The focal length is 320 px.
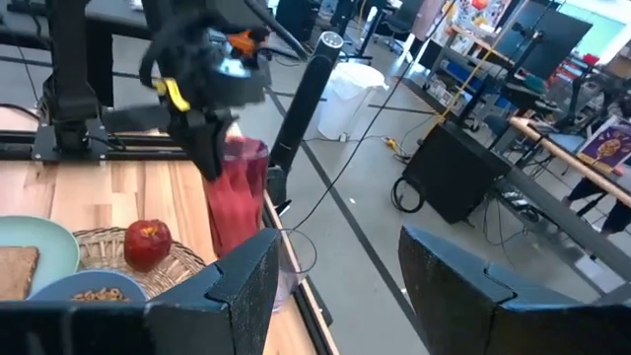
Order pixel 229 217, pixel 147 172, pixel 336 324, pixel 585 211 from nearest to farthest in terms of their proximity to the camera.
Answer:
pixel 229 217
pixel 147 172
pixel 336 324
pixel 585 211

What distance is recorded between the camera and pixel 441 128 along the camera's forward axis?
230.7 cm

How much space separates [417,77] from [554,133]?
106.36 inches

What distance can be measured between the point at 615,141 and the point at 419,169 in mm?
1120

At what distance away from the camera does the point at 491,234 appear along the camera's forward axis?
2.482m

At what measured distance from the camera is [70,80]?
0.563 metres

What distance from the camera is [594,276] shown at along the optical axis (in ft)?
8.083

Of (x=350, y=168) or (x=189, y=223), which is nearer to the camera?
(x=189, y=223)

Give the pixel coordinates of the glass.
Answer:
[239, 198]

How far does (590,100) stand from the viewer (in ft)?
8.177

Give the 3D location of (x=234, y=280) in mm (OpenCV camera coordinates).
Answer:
(-17, 21, 68)

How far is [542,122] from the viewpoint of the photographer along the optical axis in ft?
7.591

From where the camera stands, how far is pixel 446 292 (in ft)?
0.249

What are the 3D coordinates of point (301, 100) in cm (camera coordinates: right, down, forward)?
(-6.1, -41.4, 167.4)

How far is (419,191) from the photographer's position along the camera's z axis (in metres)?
2.311

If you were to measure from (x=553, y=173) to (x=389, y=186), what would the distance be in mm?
1361

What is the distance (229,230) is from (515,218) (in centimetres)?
300.6

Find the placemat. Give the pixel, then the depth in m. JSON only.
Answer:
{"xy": [149, 271], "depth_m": 0.551}

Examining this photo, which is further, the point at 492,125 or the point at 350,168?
the point at 492,125
